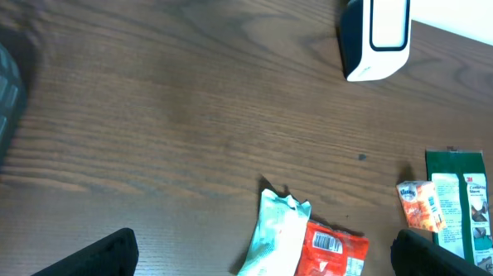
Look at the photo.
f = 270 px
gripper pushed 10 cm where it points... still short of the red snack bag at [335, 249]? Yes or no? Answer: Yes.
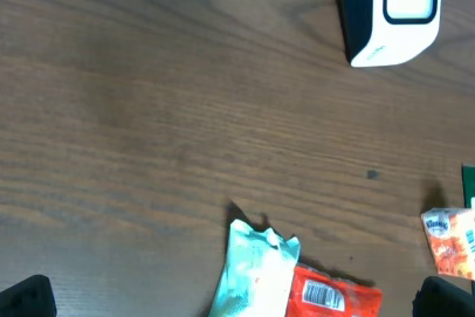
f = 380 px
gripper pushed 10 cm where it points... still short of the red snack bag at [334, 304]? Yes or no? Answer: Yes.
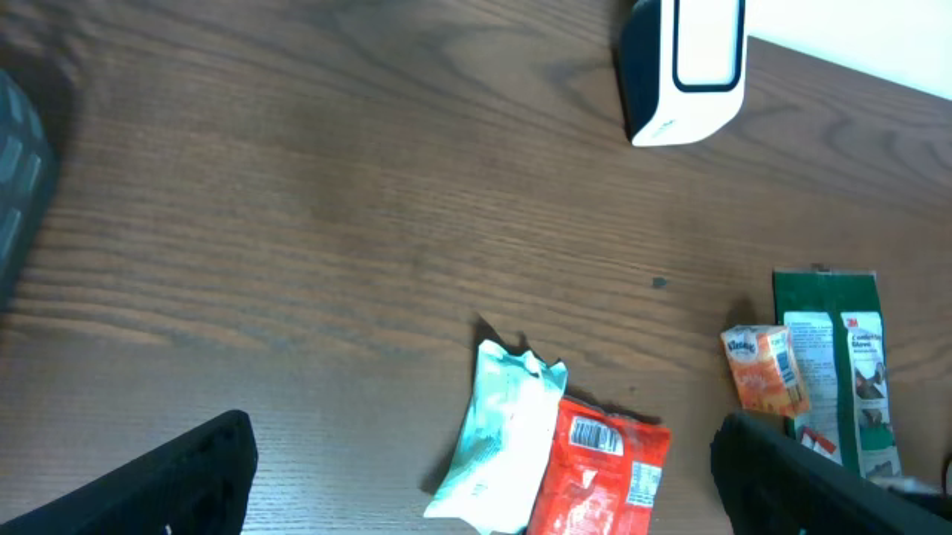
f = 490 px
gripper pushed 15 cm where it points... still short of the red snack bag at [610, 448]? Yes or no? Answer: Yes.
